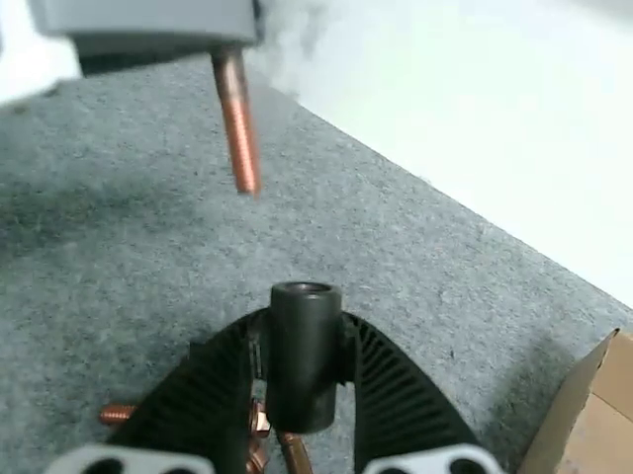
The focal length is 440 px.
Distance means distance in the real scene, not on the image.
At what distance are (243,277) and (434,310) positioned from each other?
0.453 ft

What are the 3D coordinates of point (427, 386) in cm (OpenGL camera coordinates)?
(2.1, -3.2, -9.5)

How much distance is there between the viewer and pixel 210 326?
25.0 cm

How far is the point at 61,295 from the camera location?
0.776ft

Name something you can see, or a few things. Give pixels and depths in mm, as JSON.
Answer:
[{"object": "black sleeve", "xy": [304, 356], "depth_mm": 111}]

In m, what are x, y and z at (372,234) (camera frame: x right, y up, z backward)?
(0.037, 0.003, -0.373)

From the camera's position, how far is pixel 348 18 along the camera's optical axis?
1.548 ft

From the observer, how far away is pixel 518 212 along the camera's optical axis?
1.448 feet

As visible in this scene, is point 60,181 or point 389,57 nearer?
point 60,181

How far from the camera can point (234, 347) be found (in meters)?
0.107

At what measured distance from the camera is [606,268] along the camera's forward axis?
41.3 cm

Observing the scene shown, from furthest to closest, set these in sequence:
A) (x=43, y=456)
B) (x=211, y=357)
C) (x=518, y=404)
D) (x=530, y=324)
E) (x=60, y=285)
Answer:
(x=530, y=324) → (x=518, y=404) → (x=60, y=285) → (x=43, y=456) → (x=211, y=357)

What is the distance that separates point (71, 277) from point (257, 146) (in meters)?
0.225

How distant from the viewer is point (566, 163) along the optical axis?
40.4 centimetres

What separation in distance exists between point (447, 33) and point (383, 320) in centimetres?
28.9

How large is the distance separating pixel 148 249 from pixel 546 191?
0.351 metres

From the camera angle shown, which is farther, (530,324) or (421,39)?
(421,39)

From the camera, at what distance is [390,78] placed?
47.0cm
